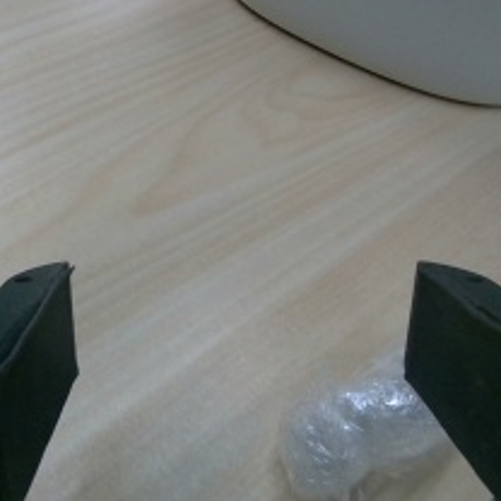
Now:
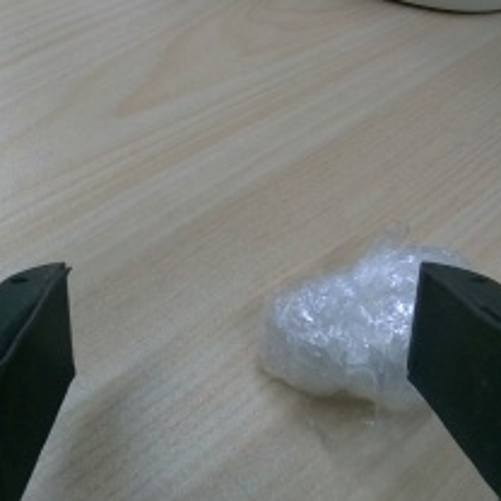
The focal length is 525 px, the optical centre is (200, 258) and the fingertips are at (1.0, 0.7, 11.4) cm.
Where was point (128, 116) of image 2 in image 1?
[149, 215]
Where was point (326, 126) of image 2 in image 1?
[352, 232]
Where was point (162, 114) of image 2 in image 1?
[184, 213]
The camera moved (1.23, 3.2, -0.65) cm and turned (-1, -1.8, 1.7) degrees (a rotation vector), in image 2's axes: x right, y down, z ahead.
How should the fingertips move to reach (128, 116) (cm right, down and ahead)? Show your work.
In image 1: (149, 215)
Lens distortion: small
With the camera's turn undone = (149, 215) rotated by (1, 1.8, -1.7) degrees = (164, 207)
Disparity in y = 207 - 116 = 91 px
Pixels from centre = 207 - 258 = -51 px
Depth = (focal length * move down - pixels from centre * move ahead) / disparity = (525 * 3.2 - (-51) * (-0.65)) / 91 = (1680 - 33.15) / 91 = 1646.85 / 91 = 18.1 cm
Right of the camera = (x - centre x) * depth / focal length = (128 - 200) * 18.1 / 525 = -2.5 cm
Down from the camera = (y - centre y) * depth / focal length = (116 - 258) * 18.1 / 525 = -4.9 cm
Offset = (right, down, depth) - fingertips = (-2.5, -4.9, 18.1) - (1.0, 0.7, 11.4) = (-3.5, -5.6, 6.7) cm
Is that point where the fingertips would close? no
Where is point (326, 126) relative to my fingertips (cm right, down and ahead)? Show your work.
In image 1: (352, 232)
Lens distortion: small
With the camera's turn undone = (352, 232) rotated by (1, 1.8, -1.7) degrees = (369, 218)
Disparity in y = 218 - 126 = 92 px
Pixels from centre = 218 - 258 = -40 px
Depth = (focal length * move down - pixels from centre * move ahead) / disparity = (525 * 3.2 - (-40) * (-0.65)) / 92 = (1680 - 26) / 92 = 1654 / 92 = 18.0 cm
Right of the camera = (x - centre x) * depth / focal length = (326 - 200) * 18.0 / 525 = 4.3 cm
Down from the camera = (y - centre y) * depth / focal length = (126 - 258) * 18.0 / 525 = -4.5 cm
Offset = (right, down, depth) - fingertips = (4.3, -4.5, 18.0) - (1.0, 0.7, 11.4) = (3.3, -5.2, 6.6) cm
Is that point where the fingertips would close? no
